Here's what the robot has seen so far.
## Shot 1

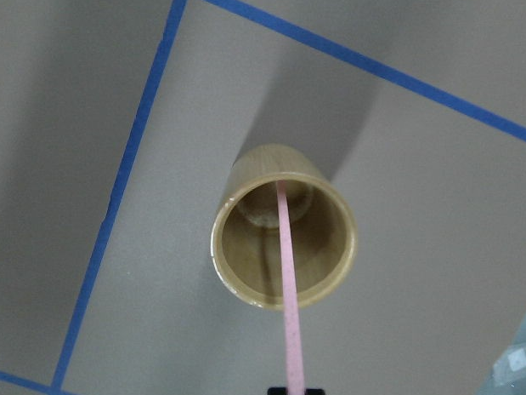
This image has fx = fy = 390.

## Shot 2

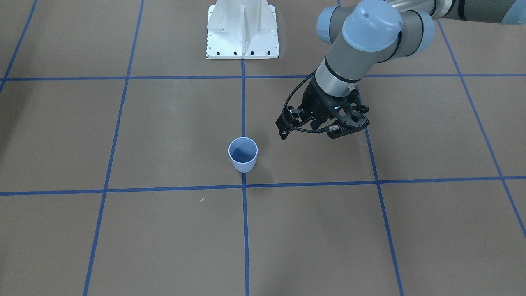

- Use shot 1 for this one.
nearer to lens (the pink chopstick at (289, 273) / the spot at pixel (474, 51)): the pink chopstick at (289, 273)
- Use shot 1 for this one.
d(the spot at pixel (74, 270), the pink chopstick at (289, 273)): 250 mm
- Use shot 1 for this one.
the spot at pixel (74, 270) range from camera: 362 mm
